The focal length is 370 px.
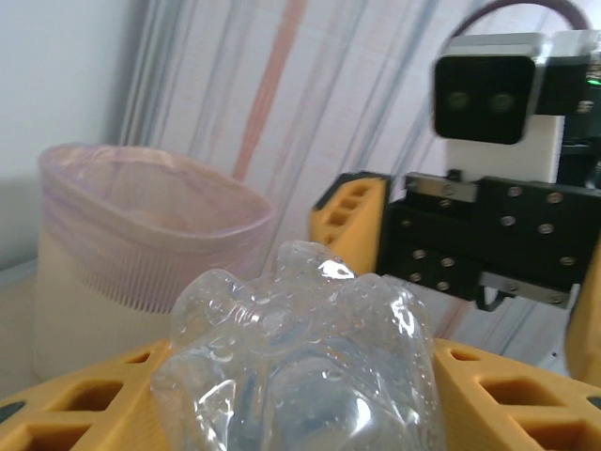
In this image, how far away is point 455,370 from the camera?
0.237 ft

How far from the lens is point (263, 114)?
0.735 meters

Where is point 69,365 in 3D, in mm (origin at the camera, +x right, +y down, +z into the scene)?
(-275, 171, 437)

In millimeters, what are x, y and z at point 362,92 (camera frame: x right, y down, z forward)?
(124, -244, 684)

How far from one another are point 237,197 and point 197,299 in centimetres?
50.1

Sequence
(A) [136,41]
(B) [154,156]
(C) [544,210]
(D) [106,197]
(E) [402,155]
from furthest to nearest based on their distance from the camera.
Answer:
1. (A) [136,41]
2. (E) [402,155]
3. (B) [154,156]
4. (D) [106,197]
5. (C) [544,210]

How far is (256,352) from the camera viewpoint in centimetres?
6.3

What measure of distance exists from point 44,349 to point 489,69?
1.806ft

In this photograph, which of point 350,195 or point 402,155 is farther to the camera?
point 402,155

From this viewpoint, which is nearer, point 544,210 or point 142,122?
point 544,210

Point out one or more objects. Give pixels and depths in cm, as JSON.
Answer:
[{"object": "bottle", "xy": [305, 366], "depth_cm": 6.0}]

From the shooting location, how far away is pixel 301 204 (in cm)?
76.2

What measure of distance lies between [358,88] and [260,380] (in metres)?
0.694

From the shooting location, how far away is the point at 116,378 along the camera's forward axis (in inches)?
2.85

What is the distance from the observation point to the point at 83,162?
0.461 meters

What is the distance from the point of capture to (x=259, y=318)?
68 millimetres

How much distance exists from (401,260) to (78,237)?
12.87 inches

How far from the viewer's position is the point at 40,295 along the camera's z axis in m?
0.435
